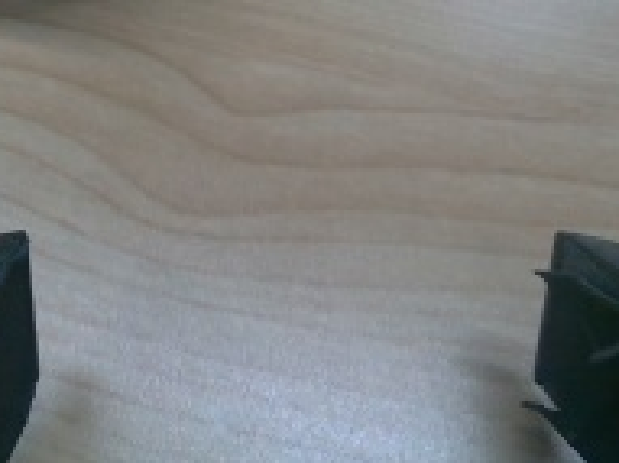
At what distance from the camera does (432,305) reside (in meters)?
0.12

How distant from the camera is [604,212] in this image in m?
0.14

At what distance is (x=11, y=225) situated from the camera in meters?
0.12

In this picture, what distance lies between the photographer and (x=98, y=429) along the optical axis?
10.7 centimetres

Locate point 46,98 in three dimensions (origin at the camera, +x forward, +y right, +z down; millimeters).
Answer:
(138, -53, -27)

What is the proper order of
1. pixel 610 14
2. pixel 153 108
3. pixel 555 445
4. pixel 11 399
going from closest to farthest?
pixel 11 399
pixel 555 445
pixel 153 108
pixel 610 14

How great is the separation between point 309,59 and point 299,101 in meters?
0.01

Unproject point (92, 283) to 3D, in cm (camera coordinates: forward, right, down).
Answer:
(11.9, -3.8, 0.9)

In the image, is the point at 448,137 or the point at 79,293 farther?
the point at 448,137

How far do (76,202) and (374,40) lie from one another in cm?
7.1

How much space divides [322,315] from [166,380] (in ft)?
0.09

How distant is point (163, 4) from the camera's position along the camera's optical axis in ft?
0.50

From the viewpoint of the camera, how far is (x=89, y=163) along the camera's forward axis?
131 mm

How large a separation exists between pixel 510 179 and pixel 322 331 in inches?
1.87

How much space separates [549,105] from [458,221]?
3.4 centimetres

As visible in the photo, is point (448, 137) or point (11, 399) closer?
point (11, 399)

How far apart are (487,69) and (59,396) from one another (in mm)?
104

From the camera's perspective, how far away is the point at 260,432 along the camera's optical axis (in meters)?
0.11

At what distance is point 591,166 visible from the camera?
0.14 metres

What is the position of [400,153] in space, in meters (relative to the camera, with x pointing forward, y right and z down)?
(0.137, 0.017, -0.015)

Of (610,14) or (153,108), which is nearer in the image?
(153,108)

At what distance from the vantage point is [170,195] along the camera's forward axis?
12.9 cm

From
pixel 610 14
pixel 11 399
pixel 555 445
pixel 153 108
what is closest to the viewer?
pixel 11 399
